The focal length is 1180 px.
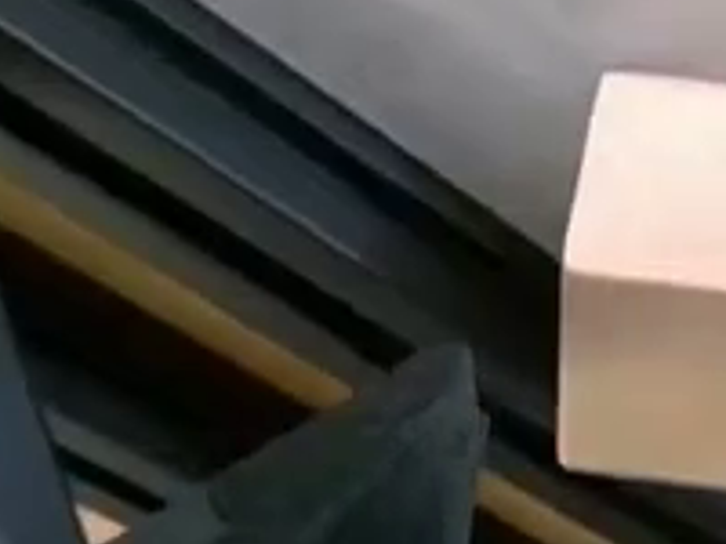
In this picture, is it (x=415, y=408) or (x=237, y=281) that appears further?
(x=237, y=281)

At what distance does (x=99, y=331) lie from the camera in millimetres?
154

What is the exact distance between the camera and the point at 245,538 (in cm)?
7.4

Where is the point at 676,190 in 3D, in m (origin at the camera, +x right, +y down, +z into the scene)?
(0.030, -0.008, 0.109)

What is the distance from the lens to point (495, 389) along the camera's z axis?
0.139 metres

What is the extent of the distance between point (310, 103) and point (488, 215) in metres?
0.026

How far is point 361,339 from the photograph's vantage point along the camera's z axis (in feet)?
0.471

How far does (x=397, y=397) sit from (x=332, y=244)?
0.041m

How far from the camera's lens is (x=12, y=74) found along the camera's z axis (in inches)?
4.91

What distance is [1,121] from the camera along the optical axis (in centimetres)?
13.1

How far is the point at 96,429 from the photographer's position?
15.2cm

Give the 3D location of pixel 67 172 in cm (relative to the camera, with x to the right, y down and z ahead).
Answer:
(-3.0, -1.1, 13.3)

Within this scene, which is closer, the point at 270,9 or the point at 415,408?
the point at 415,408

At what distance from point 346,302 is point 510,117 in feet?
0.093

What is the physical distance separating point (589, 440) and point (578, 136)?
3.6 cm

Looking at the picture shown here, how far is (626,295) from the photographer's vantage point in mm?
103

